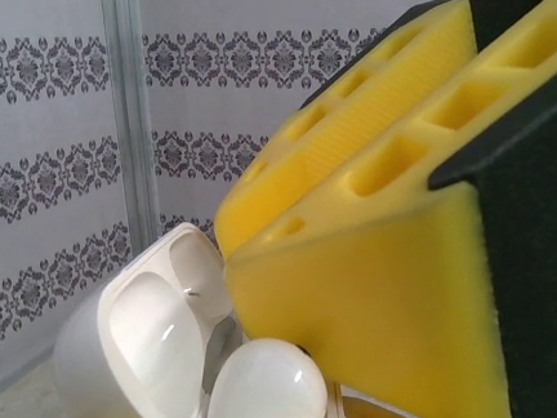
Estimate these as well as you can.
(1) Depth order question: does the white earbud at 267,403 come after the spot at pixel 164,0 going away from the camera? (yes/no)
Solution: no
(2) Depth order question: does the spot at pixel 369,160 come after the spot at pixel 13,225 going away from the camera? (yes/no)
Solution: no
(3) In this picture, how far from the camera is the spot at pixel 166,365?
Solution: 6.5 centimeters
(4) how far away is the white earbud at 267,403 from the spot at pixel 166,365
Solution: 1.5 centimeters
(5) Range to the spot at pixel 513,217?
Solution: 4.9 centimeters
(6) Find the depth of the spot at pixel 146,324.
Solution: 6.6 centimeters
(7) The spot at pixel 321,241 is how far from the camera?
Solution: 6.0 centimeters
